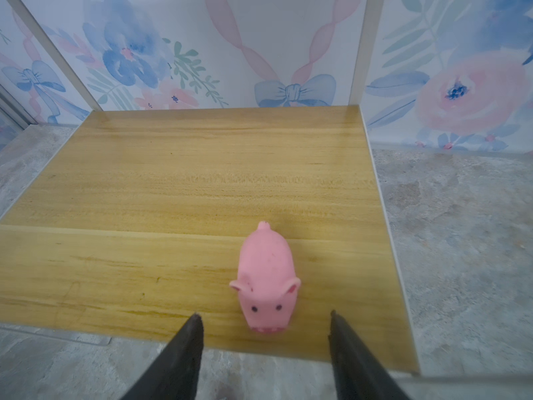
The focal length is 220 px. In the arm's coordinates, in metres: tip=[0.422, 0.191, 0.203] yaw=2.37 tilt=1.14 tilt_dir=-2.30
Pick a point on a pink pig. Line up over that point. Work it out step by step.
Pink pig: pixel (267, 284)
Spot straight below the gripper: (265, 333)
Error right in the image ≈ 0.003 m
Error up in the image ≈ 0.017 m
Image right, in the arm's axes = (cos(yaw), sin(yaw)) = (cos(2.37), sin(2.37)) = (-0.717, 0.697)
Image up, in the arm's axes = (-sin(yaw), cos(yaw)) = (-0.697, -0.717)
Move = error right × image right + error up × image up = 0.003 × (-0.717, 0.697) + 0.017 × (-0.697, -0.717) = (-0.014, -0.010) m
New position = tip + move = (0.422, 0.191) + (-0.014, -0.010) = (0.408, 0.181) m
Distance to move = √((-0.014)² + (-0.010)²) = 0.017 m
Lined up to begin with (within 0.02 m)? 0.017 < 0.02, so yes
